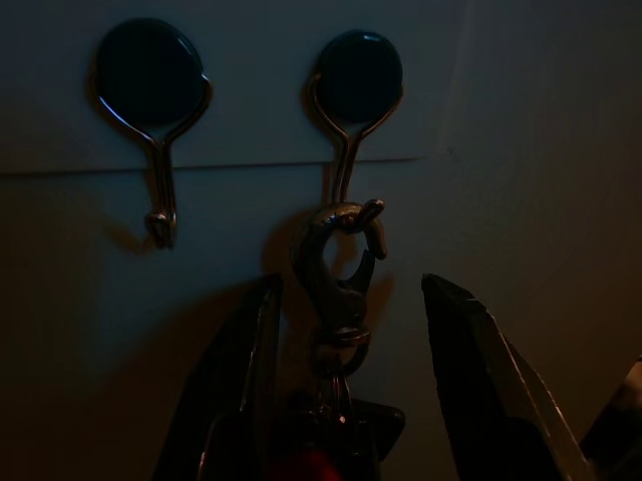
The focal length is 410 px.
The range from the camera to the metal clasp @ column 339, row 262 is 12 cm.
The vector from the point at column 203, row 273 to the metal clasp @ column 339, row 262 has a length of 4 cm.
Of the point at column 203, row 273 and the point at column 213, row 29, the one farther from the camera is the point at column 203, row 273.
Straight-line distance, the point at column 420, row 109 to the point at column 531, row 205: 5 cm.
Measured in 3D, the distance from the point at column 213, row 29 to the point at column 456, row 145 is 7 cm.
